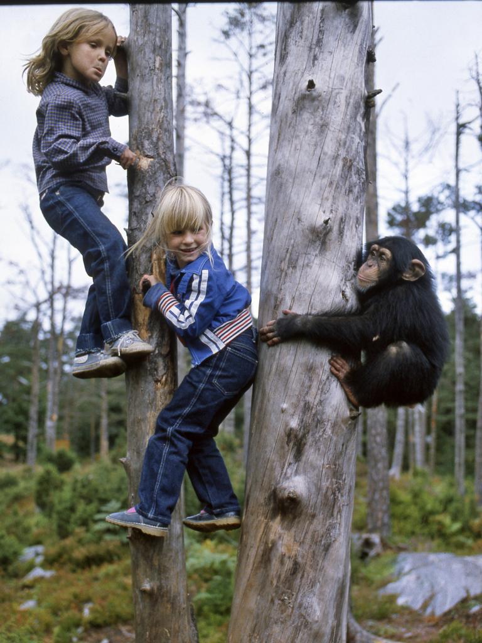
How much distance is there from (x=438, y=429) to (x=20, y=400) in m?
24.9

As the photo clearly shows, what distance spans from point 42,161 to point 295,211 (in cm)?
156

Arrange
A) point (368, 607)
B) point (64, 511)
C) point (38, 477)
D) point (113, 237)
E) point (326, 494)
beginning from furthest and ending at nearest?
point (38, 477), point (64, 511), point (368, 607), point (113, 237), point (326, 494)

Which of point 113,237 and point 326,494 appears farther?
point 113,237

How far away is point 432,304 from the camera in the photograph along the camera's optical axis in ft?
10.9

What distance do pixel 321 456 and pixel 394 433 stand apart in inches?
1296

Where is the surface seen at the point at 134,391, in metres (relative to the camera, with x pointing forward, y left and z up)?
(3.25, 0.61, -0.40)

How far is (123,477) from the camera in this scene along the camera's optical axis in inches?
453

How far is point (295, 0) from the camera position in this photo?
42.6 inches

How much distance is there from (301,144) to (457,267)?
12783 millimetres

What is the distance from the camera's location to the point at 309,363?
2795 mm

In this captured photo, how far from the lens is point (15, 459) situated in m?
35.3

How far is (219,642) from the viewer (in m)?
5.70

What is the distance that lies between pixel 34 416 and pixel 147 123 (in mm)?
22239

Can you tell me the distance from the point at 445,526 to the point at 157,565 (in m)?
9.66

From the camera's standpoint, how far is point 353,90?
292cm

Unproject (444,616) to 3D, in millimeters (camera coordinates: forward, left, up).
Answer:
(6715, -2405, -3487)

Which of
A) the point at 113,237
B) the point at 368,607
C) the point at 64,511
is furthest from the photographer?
the point at 64,511

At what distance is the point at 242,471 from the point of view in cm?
1336

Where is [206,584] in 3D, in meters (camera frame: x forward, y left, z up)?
(7.43, 0.46, -3.44)

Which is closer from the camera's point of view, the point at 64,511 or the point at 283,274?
the point at 283,274

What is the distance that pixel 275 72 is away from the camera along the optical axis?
310 cm
